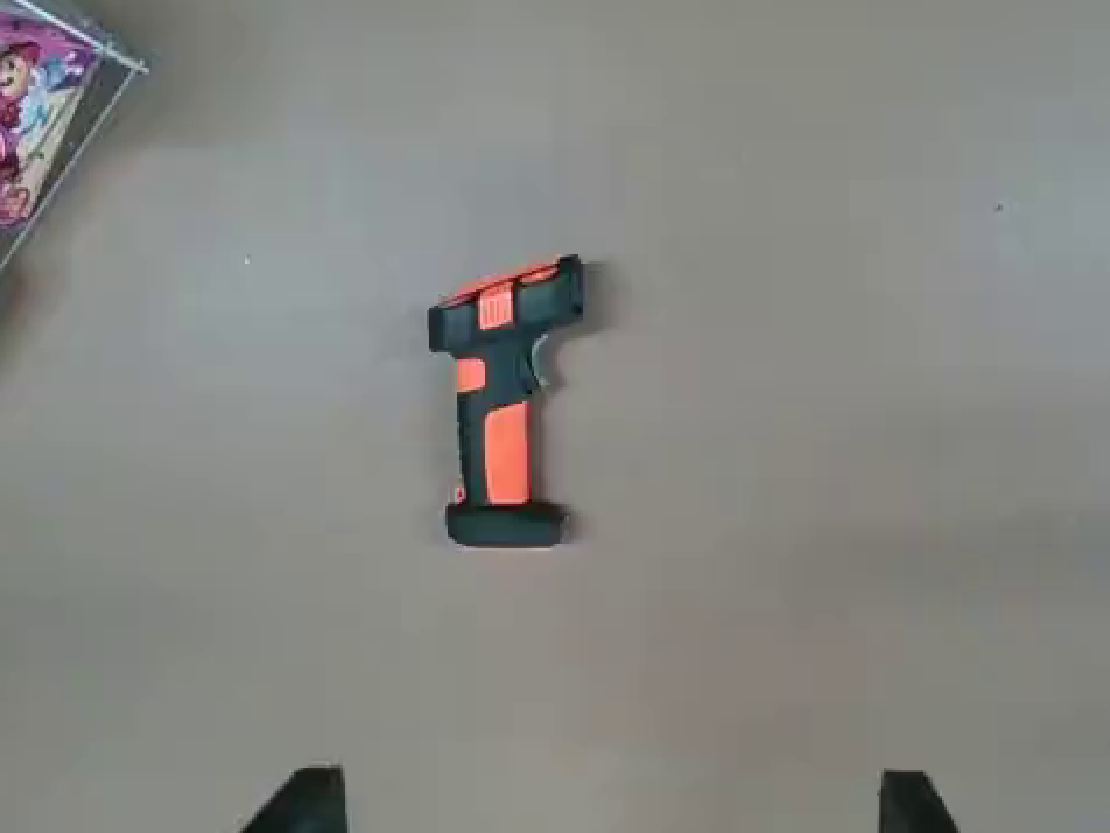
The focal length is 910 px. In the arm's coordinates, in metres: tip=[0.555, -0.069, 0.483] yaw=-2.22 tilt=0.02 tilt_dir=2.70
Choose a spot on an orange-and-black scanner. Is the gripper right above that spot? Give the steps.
Orange-and-black scanner: pixel (493, 325)
Going straight down, the gripper lands at: (663, 463)
Error right in the picture ≈ -0.103 m
Error up in the picture ≈ 0.094 m
Picture right, in the arm's axes = (cos(yaw), sin(yaw)) = (cos(-2.22), sin(-2.22)) = (-0.605, -0.797)
Picture up, in the arm's axes = (-sin(yaw), cos(yaw)) = (0.797, -0.605)
Move = error right × picture right + error up × picture up = -0.103 × (-0.605, -0.797) + 0.094 × (0.797, -0.605) = (0.137, 0.025) m
Goal = tip + move = (0.555, -0.069) + (0.137, 0.025) = (0.692, -0.044) m
Distance to move = √(0.137² + 0.025²) = 0.139 m
Lined up (within 0.02 m)? 0.139 ≥ 0.02, so no
